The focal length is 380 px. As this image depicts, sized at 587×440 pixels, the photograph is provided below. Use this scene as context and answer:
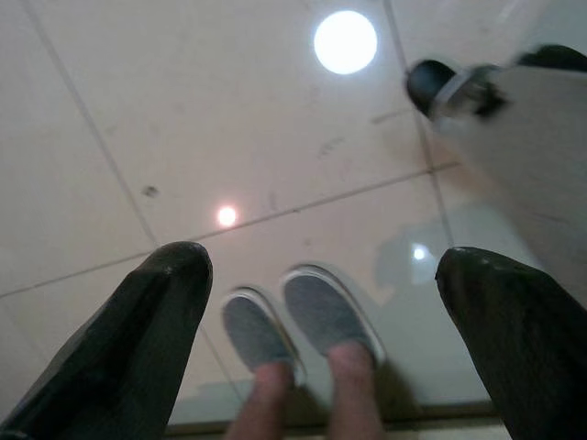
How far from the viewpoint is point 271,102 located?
0.60m

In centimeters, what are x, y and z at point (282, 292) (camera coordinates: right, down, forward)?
(-2.3, 13.7, 71.0)

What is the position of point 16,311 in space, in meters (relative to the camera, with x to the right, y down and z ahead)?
(-0.699, 0.227, 0.939)

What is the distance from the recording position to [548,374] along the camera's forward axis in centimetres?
6.4

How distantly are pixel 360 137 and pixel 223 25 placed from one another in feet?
0.90

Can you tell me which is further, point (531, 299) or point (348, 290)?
point (348, 290)

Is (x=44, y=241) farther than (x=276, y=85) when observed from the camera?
Yes

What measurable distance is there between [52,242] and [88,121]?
0.32m

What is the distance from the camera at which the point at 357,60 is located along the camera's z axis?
553mm

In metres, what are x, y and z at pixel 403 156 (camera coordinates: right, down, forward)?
(0.173, -0.103, 0.591)

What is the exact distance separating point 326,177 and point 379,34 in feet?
0.75

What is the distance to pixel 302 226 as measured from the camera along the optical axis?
0.66 meters

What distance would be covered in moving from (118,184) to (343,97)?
1.511ft

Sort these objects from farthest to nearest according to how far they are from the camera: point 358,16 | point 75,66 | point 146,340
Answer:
point 75,66
point 358,16
point 146,340

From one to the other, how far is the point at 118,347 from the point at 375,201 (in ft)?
1.94

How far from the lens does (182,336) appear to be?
85 mm

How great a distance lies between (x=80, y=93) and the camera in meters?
0.67

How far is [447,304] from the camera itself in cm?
10.4

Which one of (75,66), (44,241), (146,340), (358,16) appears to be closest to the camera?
(146,340)

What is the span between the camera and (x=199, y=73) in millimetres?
608

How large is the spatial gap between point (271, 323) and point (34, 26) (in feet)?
2.21

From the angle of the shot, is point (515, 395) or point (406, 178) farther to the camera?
point (406, 178)

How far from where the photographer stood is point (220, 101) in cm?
61.8
